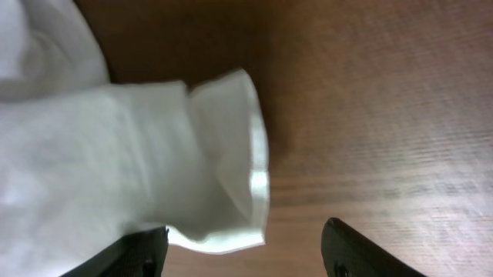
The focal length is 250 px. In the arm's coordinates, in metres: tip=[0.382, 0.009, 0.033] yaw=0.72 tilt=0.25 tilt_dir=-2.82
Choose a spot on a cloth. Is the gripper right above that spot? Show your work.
Cloth: at (88, 126)
Going straight down, the gripper lands at: (261, 181)
Offset right in the picture ~ -0.093 m
Offset up in the picture ~ 0.026 m
Picture right, in the arm's axes = (cos(yaw), sin(yaw)) = (cos(0.72), sin(0.72)) = (0.752, 0.659)
Picture up, in the arm's axes = (-sin(yaw), cos(yaw)) = (-0.659, 0.752)
Move = offset right * picture right + offset up * picture up = -0.093 * (0.752, 0.659) + 0.026 * (-0.659, 0.752) = (-0.087, -0.042) m
New position = tip + move = (0.382, 0.009) + (-0.087, -0.042) = (0.295, -0.033) m
Length of the move = sqrt((-0.087)**2 + (-0.042)**2) = 0.097 m
Lined up (within 0.02 m)? 0.097 >= 0.02, so no
